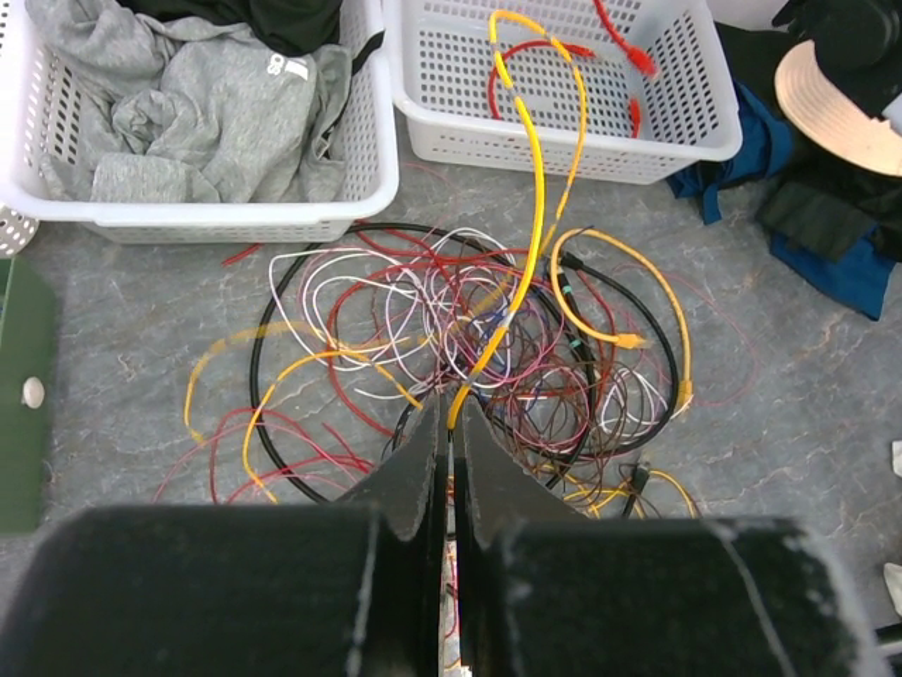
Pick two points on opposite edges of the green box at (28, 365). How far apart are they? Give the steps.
Physical span ≈ 18.2 cm
Edge pixels: (28, 267), (28, 531)
Apparent span = 531 − 267 = 264 px
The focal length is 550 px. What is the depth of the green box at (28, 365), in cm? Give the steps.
Distance = focal length × physical span ÷ apparent span = 550 × 18.2 ÷ 264 = 37.9 cm
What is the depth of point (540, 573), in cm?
3.1
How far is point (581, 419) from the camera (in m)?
0.504
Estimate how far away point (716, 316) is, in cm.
59.9
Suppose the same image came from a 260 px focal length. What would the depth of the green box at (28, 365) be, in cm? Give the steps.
Distance = focal length × physical span ÷ apparent span = 260 × 18.2 ÷ 264 = 17.9 cm
